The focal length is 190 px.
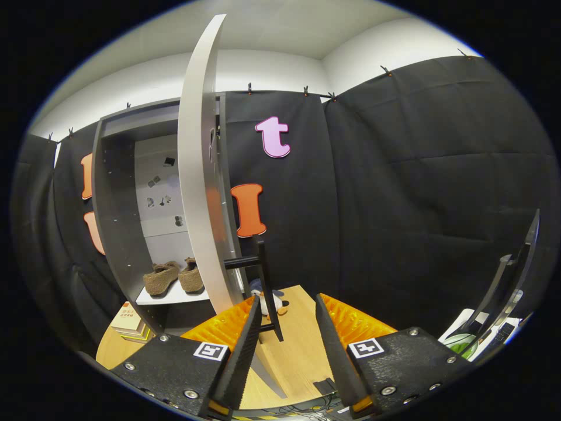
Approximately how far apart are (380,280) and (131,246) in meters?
1.09

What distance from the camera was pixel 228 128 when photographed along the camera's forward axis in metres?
0.94

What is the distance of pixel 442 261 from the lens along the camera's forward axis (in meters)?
0.51

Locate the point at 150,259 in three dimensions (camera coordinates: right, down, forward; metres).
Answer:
(-0.515, 0.216, 0.606)

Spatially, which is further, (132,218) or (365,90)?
(365,90)

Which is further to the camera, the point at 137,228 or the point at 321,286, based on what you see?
the point at 321,286

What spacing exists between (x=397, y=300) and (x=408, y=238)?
14.82 inches

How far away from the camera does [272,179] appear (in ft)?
3.35

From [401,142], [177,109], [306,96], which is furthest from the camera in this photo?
[306,96]

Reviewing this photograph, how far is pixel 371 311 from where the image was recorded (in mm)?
869

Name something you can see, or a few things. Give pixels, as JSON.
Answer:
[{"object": "door", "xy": [201, 175]}, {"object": "cabinet", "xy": [119, 221]}]

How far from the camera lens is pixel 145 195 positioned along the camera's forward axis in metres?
0.60

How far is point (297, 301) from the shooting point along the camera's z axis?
79.0 cm

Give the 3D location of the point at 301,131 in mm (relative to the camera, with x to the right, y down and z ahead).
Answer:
(117, -525, 1024)

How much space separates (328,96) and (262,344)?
1481mm

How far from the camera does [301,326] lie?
601mm

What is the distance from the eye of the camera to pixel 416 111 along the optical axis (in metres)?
0.50

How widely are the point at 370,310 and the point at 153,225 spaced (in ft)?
3.94
